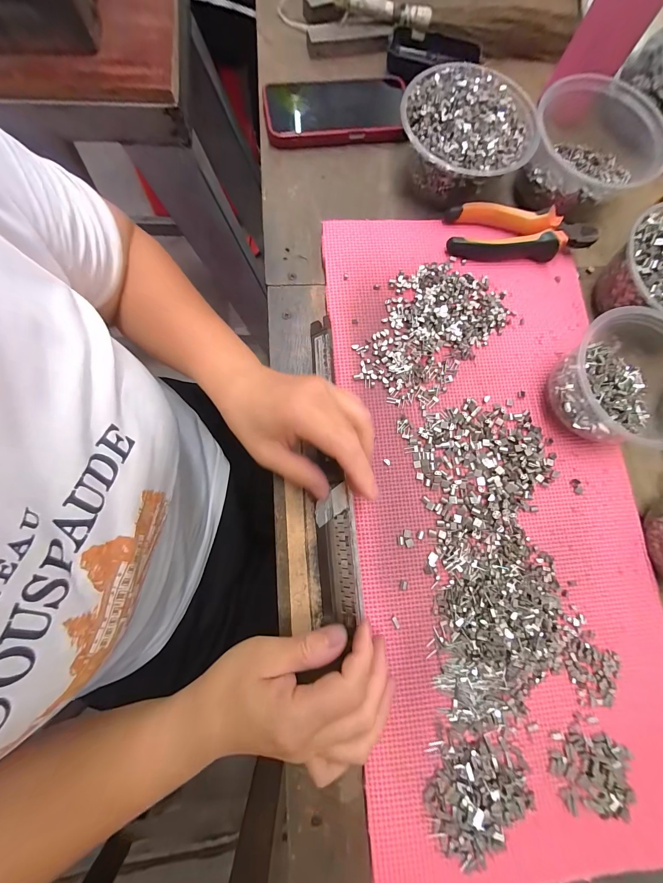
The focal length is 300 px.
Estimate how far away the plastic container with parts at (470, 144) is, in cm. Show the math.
Edge pixels: (460, 62), (460, 205)
Real size parallel to the image plane: about 14.8 cm
Size in pixels = 205 - 62 = 143 px
Depth = focal length * real size / size in pixels = 300 * 14.8 / 143 = 31.0 cm
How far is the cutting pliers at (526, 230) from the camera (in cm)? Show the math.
Edge pixels: (449, 238), (597, 240)
Real size parallel to the image plane: about 15.2 cm
Size in pixels = sqrt((597 - 449)^2 + (240 - 238)^2) = 148 px
Depth = focal length * real size / size in pixels = 300 * 15.2 / 148 = 30.8 cm
